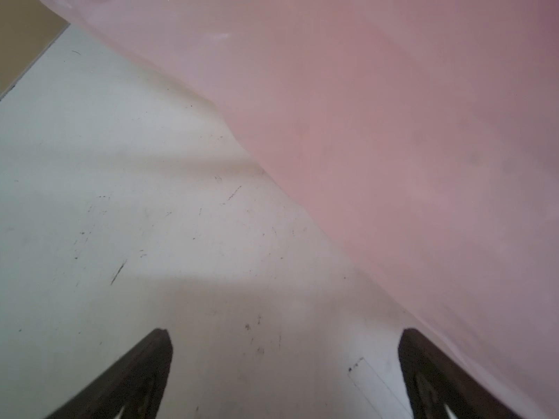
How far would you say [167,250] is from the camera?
146 millimetres

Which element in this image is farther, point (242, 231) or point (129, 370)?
point (242, 231)

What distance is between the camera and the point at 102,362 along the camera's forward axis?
11.9cm

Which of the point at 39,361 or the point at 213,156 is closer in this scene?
the point at 39,361

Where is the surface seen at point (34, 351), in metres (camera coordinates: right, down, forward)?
(-0.123, 0.067, 0.121)

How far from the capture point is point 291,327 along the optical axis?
0.127m

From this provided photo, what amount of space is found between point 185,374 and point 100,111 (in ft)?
0.667

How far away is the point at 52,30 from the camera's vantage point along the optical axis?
246 millimetres

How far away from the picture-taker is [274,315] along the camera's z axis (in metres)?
0.129

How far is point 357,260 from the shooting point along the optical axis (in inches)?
5.67

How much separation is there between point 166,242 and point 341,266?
0.110 meters

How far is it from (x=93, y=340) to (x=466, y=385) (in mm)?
161

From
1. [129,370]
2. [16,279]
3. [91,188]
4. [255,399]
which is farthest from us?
[91,188]

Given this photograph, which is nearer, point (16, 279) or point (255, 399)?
point (255, 399)

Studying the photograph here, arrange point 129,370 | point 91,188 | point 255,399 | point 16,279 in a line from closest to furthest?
point 129,370 → point 255,399 → point 16,279 → point 91,188

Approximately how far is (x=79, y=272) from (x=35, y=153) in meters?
0.106

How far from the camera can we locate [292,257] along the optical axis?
0.145 m

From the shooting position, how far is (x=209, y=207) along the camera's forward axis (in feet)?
0.524

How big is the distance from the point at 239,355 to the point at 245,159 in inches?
4.77

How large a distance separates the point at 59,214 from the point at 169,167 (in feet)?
0.238

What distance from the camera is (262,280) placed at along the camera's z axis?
0.453 ft

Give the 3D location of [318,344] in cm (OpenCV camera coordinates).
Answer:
(2.1, 6.7, 12.3)

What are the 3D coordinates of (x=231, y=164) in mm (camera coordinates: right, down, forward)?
(-36, -31, 176)
